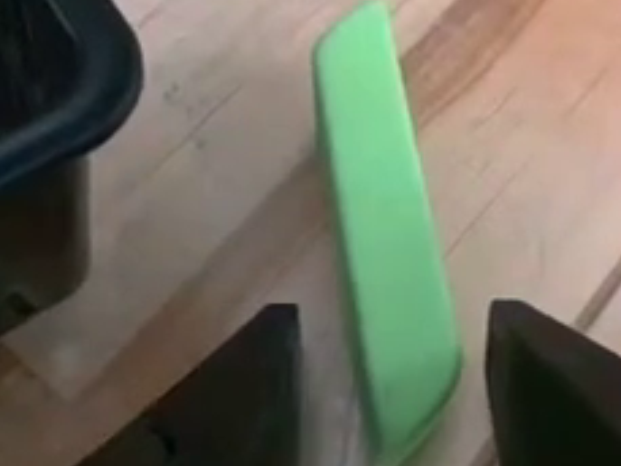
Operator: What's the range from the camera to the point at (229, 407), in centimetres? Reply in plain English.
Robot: The point at (229, 407) has a depth from the camera of 7.8 cm.
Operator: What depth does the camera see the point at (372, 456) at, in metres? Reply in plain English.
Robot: The point at (372, 456) has a depth from the camera of 0.108 m.
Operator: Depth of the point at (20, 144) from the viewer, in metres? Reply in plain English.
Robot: Measured from the camera, the point at (20, 144) is 0.071 m away.
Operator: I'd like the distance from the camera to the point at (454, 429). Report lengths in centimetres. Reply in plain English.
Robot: The distance from the camera to the point at (454, 429) is 11.3 cm.
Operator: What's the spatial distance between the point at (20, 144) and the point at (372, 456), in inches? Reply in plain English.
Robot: Going straight from the point at (20, 144) to the point at (372, 456) covers 2.3 in.
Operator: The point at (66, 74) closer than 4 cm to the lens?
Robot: no
